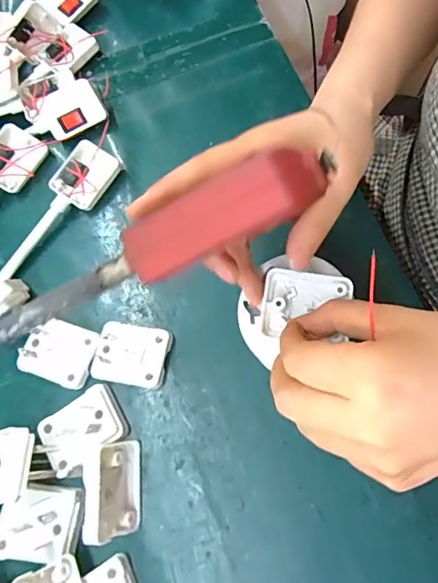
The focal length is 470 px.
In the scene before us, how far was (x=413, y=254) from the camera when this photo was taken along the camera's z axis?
1.259ft

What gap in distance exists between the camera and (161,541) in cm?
32.4

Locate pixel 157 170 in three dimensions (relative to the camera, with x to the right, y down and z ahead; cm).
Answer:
(-4.9, -10.4, 37.8)

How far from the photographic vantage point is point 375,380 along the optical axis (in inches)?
7.46

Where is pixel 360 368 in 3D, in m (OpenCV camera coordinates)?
(0.058, 0.028, 0.195)

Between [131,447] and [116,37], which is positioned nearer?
[131,447]

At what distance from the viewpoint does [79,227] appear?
38.1cm

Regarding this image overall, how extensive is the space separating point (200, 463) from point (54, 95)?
0.298m

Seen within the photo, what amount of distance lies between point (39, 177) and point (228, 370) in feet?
0.728

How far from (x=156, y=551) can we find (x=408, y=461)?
183mm

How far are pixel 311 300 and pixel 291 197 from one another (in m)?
0.102

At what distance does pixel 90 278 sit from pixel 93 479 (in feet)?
0.471

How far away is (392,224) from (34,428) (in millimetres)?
325

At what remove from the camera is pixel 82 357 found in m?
0.347

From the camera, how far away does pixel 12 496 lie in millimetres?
329

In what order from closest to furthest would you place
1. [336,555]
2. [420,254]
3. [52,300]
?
[52,300], [336,555], [420,254]

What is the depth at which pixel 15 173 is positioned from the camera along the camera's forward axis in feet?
1.249

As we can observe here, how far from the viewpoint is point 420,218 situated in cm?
37.2

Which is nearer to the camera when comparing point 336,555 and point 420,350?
point 420,350

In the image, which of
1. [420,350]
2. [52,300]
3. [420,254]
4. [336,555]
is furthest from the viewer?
[420,254]

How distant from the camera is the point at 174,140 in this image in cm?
38.0

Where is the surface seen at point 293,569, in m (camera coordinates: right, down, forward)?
(0.046, 0.153, 0.308)
